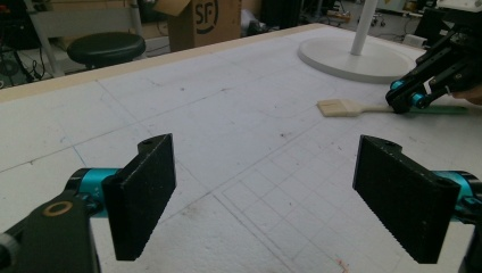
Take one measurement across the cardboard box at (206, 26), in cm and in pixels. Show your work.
Physical size ≈ 55.3 cm
Endpoints: (168, 26), (240, 26)
Apparent size = 240 − 168 = 72 px
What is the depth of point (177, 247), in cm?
16.0
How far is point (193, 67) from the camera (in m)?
0.392
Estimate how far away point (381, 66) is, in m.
0.416
